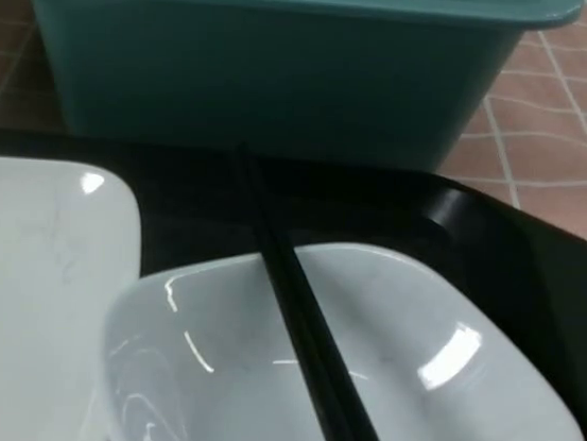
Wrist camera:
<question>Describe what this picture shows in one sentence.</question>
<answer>Two white dishes sit on a black tray with black chopsticks lying across one of them, next to a teal bin on a pinkish checked surface.</answer>
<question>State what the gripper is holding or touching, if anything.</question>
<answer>No gripper is clearly visible, so I can't tell.</answer>
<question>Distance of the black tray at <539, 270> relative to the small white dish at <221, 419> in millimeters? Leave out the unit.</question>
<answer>131</answer>
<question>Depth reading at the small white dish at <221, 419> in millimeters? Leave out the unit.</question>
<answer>311</answer>
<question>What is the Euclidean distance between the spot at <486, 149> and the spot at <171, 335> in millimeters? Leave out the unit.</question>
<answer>226</answer>
